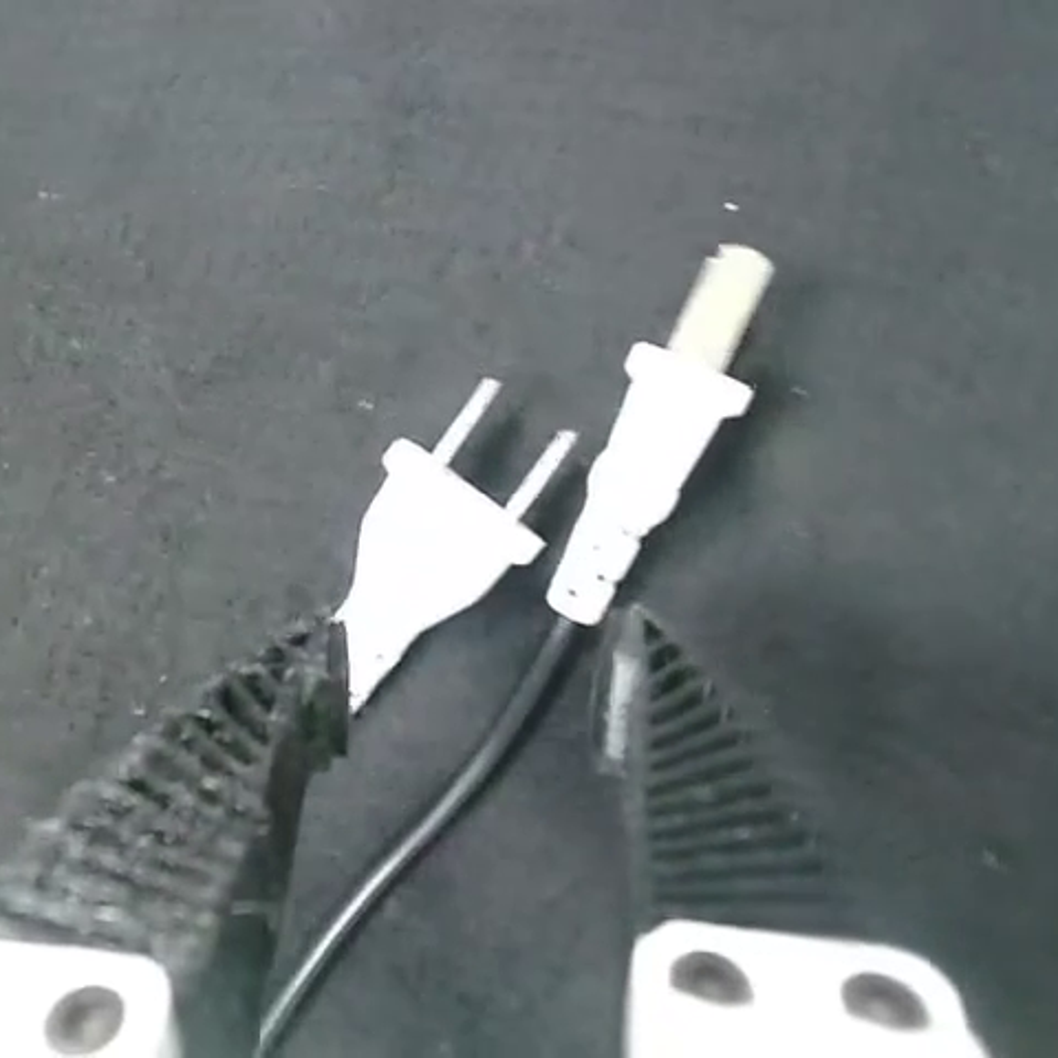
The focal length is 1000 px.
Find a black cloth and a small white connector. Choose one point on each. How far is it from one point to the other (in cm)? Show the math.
Black cloth: pixel (106, 281), depth ≈ 15.9 cm
Small white connector: pixel (439, 541), depth ≈ 13.7 cm
Gap in the image plane ≈ 6.6 cm
Depth gap = 15.9 - 13.7 = 2.2 cm
Total distance = sqrt(gap in the image plane^2 + depth gap^2) = sqrt(6.6^2 + 2.2^2) = 7.0 cm
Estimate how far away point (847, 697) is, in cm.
13.7
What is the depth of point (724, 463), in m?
0.141
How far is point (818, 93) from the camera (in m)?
0.142
